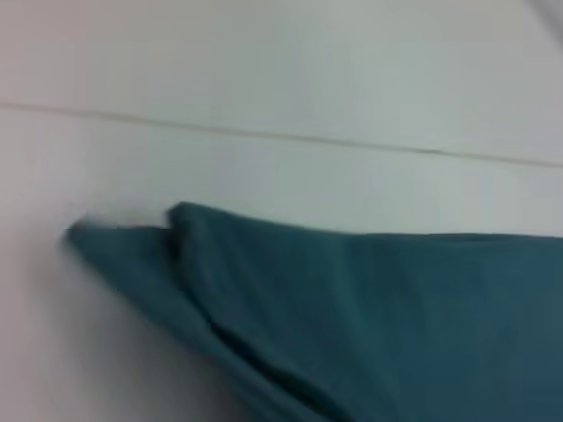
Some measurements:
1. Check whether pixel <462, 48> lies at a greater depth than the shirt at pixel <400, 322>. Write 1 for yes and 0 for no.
1
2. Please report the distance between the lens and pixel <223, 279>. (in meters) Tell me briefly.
Pixel <223, 279> is at a depth of 0.305 m.
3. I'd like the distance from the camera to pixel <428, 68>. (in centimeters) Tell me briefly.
Along the camera's viewing axis, pixel <428, 68> is 60.5 cm out.
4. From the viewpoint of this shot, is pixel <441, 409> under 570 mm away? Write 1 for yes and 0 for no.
1
